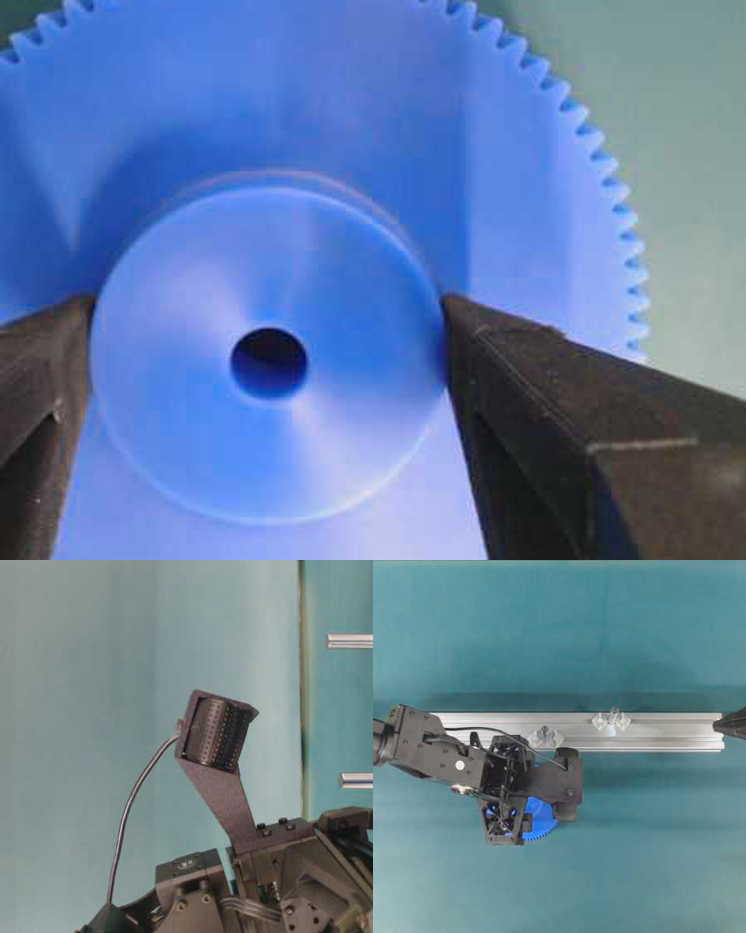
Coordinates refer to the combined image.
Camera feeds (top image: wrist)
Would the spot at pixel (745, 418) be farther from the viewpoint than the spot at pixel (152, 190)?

No

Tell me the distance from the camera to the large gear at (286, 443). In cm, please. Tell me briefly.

I'd estimate 16.3cm.

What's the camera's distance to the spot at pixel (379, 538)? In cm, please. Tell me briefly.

About 17.7cm.

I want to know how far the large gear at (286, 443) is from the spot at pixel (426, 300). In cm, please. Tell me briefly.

Close to 3.1cm.

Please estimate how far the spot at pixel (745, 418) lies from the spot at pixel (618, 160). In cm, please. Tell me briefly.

It comes to 8.5cm.

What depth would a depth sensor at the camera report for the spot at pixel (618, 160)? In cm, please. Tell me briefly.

Approximately 18.5cm.

